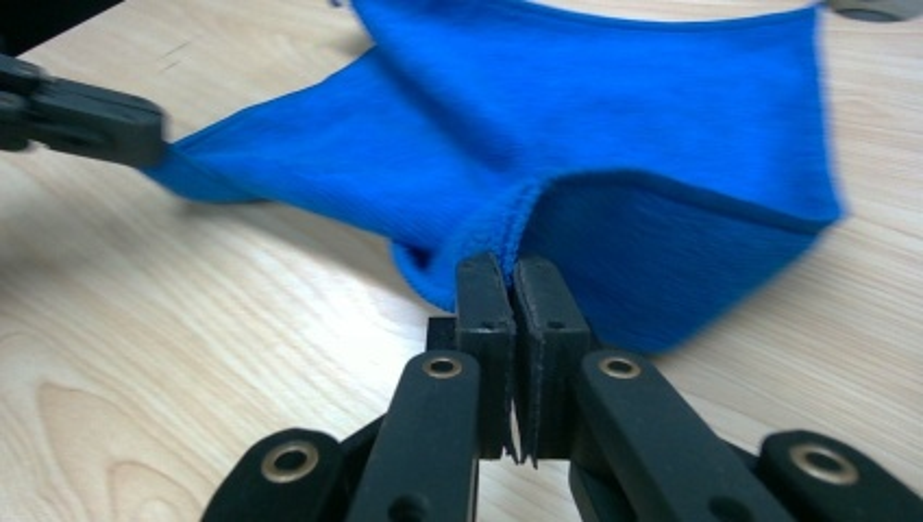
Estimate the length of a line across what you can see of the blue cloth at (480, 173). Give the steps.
Physical size ≈ 27.7 cm
Edge pixels: (157, 166), (830, 181)
Size in pixels = √((830 − 157)² + (181 − 166)²) = 673 px
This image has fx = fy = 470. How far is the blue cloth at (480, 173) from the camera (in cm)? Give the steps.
Depth = focal length × physical size ÷ size in pixels = 470 × 27.7 ÷ 673 = 19.3 cm
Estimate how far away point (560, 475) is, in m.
0.136
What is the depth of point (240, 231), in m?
0.220
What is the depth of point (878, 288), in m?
0.154
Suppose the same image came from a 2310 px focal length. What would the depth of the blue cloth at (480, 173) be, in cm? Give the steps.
Depth = focal length × physical size ÷ size in pixels = 2310 × 27.7 ÷ 673 = 95.1 cm
